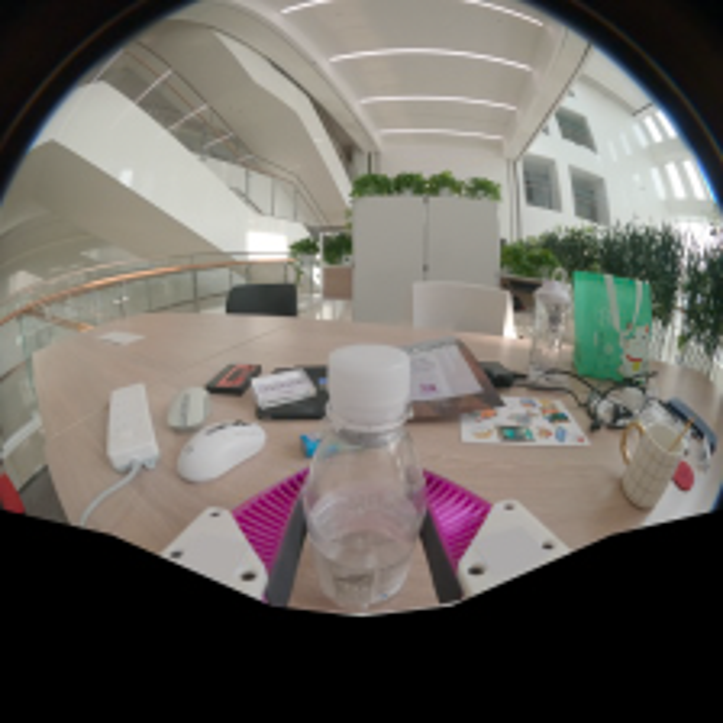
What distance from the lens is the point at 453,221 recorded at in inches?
98.68

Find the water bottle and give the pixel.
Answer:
(363, 501)

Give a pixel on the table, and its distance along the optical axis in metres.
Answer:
[130, 350], 0.692 metres

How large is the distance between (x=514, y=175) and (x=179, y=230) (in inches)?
317.37

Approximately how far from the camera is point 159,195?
6.706 feet

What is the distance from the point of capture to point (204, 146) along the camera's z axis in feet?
10.485

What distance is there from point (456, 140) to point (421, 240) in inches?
258.94

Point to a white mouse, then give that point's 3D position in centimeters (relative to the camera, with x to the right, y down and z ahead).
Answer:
(217, 450), at (-15.6, 9.7, 26.3)

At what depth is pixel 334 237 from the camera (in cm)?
310.4

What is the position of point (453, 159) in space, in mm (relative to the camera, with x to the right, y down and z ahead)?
(2596, -5762, 6264)

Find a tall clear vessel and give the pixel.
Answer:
(550,330)

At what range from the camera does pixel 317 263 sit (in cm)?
319.8

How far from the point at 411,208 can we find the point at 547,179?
6.291 meters

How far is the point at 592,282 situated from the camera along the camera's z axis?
45.9 cm

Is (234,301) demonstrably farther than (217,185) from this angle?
No

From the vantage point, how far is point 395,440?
3.78 inches

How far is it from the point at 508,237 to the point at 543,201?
1.634 meters

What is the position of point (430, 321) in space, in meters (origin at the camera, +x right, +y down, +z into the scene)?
(0.253, -0.145, 1.029)

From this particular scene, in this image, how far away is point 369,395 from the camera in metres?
0.088

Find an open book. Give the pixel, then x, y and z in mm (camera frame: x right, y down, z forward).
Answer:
(427,376), at (110, 28, 476)

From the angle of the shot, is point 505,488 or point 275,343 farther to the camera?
point 275,343

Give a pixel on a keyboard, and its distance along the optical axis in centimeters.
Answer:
(133,424), 27.4 centimeters

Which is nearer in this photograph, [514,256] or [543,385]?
[543,385]
